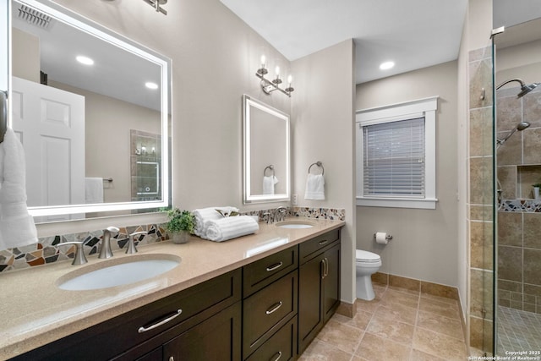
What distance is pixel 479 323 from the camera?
5.33 ft

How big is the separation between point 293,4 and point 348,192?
1.60 metres

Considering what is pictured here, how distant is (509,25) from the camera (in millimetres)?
1946

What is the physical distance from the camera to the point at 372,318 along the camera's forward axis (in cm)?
214

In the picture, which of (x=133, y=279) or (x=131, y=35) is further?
(x=131, y=35)

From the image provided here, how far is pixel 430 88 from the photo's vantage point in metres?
2.63

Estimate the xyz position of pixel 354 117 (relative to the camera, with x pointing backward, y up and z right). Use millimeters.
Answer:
(-2258, 603, 800)

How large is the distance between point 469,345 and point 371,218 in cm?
147

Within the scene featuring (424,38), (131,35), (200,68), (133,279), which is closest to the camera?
(133,279)

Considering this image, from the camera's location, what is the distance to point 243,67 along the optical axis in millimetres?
2014

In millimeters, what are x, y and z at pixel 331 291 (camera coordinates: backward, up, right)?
(-2053, -958, 530)

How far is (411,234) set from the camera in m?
2.71

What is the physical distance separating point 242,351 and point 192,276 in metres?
0.53

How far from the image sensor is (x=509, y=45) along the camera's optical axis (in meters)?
2.12

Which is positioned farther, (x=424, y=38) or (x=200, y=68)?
(x=424, y=38)

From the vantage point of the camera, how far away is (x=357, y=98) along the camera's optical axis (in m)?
3.09

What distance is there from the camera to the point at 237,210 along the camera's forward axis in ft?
5.56

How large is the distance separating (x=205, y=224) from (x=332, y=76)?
1.85m

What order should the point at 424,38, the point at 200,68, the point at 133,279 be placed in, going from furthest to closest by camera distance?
the point at 424,38
the point at 200,68
the point at 133,279

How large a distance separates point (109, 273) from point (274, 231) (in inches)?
41.3

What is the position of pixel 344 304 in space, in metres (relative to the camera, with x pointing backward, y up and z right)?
(-2.21, -1.15, 0.69)

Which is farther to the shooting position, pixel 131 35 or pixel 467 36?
pixel 467 36

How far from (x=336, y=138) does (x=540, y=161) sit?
1711mm
